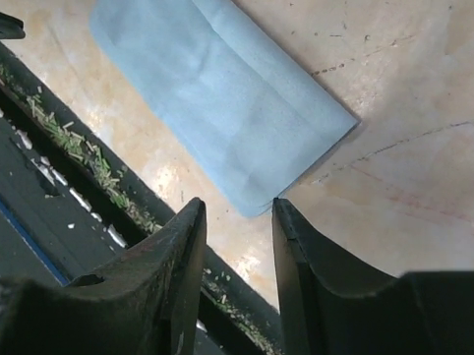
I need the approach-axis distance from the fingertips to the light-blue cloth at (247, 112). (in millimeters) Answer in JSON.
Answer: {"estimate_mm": 39}
